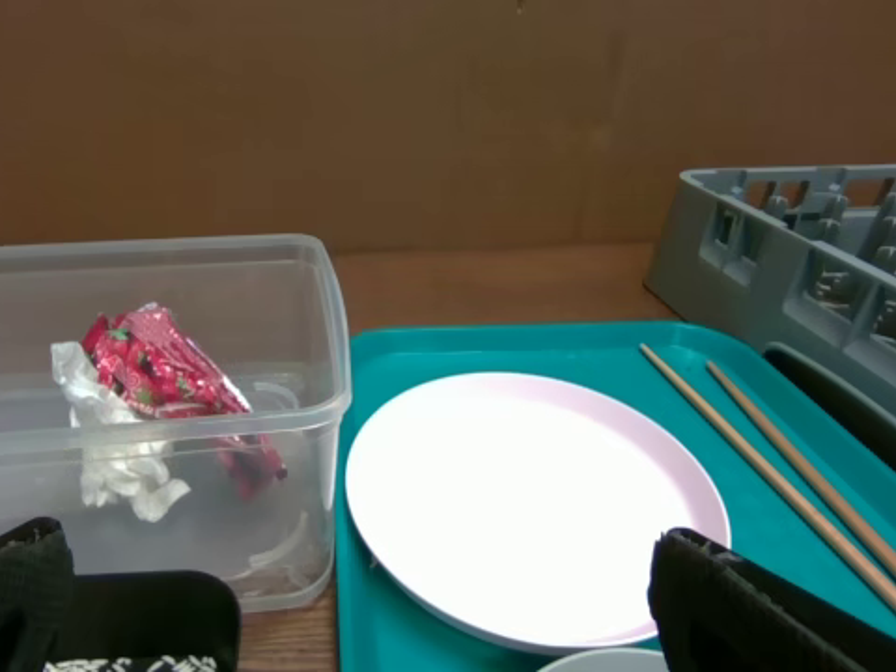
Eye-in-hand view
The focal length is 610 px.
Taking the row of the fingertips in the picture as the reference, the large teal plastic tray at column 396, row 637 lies below it.
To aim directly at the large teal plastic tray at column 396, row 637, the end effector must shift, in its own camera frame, down.
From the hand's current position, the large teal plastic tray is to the right.
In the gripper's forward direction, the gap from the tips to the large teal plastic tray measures 10.3 centimeters.
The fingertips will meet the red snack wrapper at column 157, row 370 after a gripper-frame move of 10.6 centimeters to the left, 7.9 centimeters down and 20.0 centimeters forward.
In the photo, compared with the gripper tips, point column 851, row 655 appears lower.
